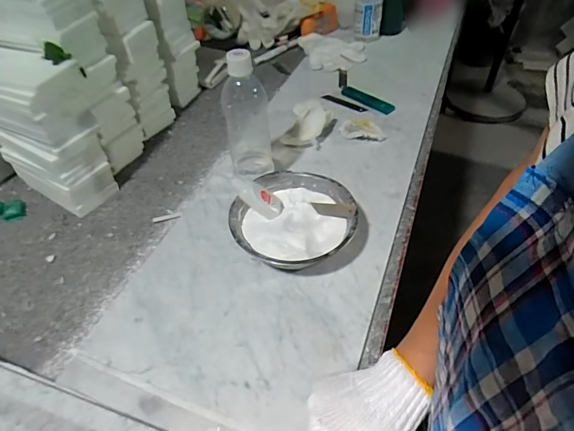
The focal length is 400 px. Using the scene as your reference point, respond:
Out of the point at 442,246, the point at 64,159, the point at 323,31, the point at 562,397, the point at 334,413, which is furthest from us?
the point at 442,246

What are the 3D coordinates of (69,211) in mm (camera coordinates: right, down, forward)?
(-346, -7, 646)

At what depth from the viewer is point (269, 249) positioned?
0.501 m

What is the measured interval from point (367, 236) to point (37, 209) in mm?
528

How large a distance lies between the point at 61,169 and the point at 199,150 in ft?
0.777

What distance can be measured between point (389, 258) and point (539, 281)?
0.366 m

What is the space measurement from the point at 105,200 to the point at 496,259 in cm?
60.3

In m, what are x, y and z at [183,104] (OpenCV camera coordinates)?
(-0.222, -0.240, 0.872)

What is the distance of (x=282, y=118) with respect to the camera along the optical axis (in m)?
0.777

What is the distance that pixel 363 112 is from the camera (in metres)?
0.789

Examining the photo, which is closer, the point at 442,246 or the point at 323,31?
the point at 323,31

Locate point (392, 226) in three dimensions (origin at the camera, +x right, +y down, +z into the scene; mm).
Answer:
(153, 15, 580)

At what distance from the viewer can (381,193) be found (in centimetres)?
62.5

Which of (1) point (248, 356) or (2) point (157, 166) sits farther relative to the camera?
(2) point (157, 166)

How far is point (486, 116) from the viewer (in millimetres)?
2394

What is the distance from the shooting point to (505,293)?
0.192 m

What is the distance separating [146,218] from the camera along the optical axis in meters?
0.624

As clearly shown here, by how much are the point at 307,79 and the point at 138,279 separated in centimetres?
58.7

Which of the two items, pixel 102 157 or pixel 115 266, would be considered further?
pixel 102 157

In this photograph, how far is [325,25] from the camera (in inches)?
42.71

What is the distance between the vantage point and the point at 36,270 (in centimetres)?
56.8

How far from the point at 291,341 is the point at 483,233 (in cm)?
29.0

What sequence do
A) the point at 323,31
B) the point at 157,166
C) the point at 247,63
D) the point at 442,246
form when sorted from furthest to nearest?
the point at 442,246
the point at 323,31
the point at 157,166
the point at 247,63
